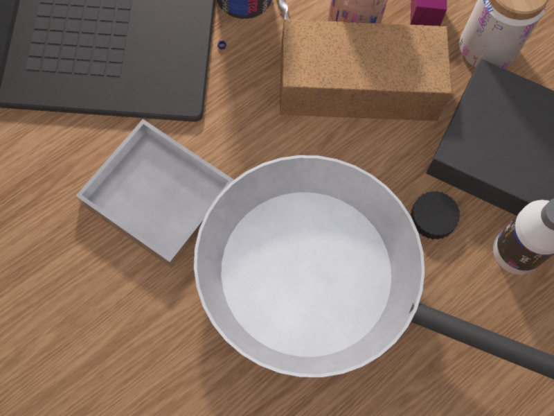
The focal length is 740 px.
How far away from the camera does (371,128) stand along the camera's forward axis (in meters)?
0.88

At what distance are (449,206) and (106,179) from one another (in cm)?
38.8

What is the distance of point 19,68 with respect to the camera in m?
0.87

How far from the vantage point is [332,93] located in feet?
2.72

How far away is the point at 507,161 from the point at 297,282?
0.27 metres

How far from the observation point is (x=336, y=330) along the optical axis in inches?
30.85

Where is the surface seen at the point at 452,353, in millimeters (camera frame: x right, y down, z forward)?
(186, 155, 784)

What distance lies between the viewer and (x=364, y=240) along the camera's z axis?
2.695 ft

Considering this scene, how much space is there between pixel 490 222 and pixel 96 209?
1.444 ft

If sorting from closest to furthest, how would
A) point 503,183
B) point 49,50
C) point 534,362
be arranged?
point 534,362 < point 503,183 < point 49,50

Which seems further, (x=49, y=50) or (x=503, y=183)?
(x=49, y=50)

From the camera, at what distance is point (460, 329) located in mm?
739

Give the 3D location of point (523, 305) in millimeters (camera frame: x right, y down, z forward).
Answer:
(269, 106, 807)

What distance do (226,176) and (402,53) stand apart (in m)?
0.24

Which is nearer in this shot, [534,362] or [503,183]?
[534,362]

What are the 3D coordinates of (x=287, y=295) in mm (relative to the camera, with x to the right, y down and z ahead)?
(11, 94, 795)

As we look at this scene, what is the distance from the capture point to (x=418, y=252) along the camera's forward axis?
2.553 ft

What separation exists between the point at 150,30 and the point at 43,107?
15.8 centimetres

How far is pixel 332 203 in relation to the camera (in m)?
0.84

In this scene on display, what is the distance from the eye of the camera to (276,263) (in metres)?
0.81

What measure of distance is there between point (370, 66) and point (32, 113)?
0.40 meters

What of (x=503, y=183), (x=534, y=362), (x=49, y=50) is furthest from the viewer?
(x=49, y=50)
